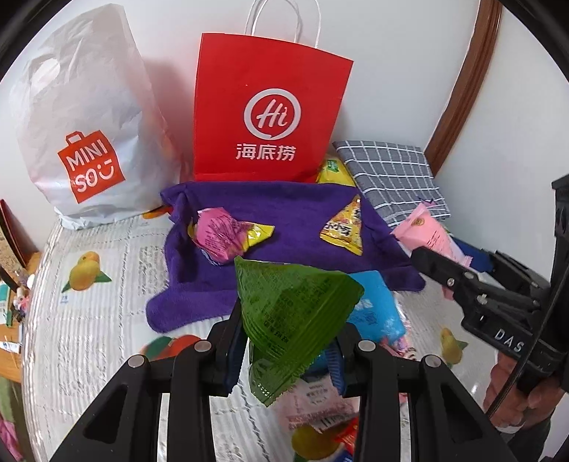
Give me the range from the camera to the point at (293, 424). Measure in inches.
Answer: 5.7in
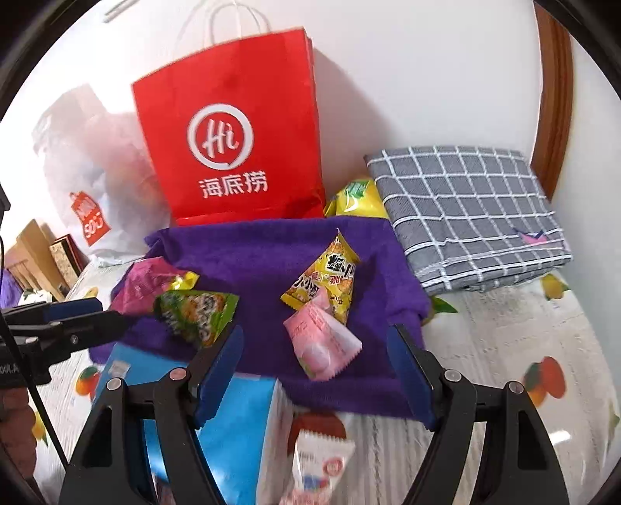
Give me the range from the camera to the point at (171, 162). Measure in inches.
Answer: 9.9in
